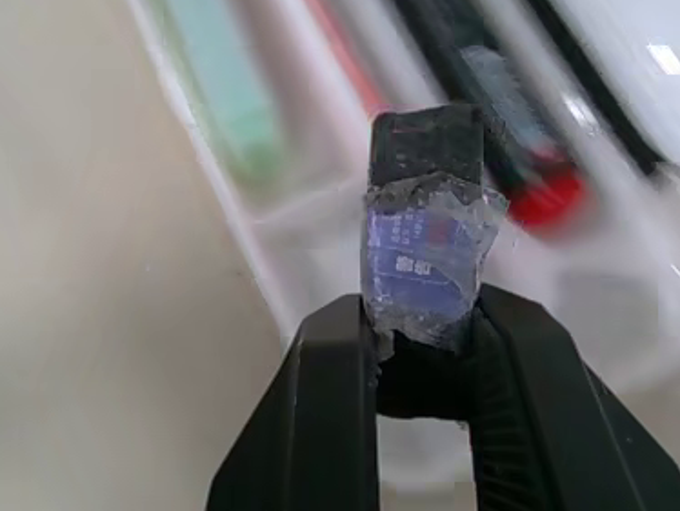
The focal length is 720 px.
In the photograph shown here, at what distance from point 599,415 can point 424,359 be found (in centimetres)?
2.4

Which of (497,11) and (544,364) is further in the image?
(497,11)

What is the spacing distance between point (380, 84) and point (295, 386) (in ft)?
0.374

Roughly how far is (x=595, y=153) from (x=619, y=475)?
0.107 metres

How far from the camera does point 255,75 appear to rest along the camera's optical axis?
18.3 centimetres

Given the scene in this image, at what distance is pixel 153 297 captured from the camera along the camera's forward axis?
0.173 meters

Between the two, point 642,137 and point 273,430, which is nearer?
point 273,430

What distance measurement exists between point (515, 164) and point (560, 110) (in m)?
0.017

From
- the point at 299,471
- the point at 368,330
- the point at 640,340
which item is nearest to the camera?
the point at 299,471

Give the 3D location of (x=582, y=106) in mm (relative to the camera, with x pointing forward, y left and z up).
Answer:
(158, -54, 33)

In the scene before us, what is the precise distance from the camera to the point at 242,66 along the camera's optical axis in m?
0.184

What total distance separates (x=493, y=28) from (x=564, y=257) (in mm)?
55

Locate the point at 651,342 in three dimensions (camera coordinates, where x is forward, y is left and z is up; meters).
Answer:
(0.149, -0.066, -0.018)

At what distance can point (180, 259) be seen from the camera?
0.175 m

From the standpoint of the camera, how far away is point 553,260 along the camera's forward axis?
152mm

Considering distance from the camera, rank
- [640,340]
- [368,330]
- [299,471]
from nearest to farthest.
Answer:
[299,471] → [368,330] → [640,340]

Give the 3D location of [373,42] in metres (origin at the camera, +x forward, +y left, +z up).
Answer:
(0.175, -0.008, 0.052)

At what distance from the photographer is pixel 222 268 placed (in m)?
0.172

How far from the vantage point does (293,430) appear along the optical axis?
0.223ft

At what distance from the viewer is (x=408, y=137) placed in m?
0.099

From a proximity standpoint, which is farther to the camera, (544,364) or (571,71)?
(571,71)

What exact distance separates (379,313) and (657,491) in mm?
38

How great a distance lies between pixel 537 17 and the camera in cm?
16.3
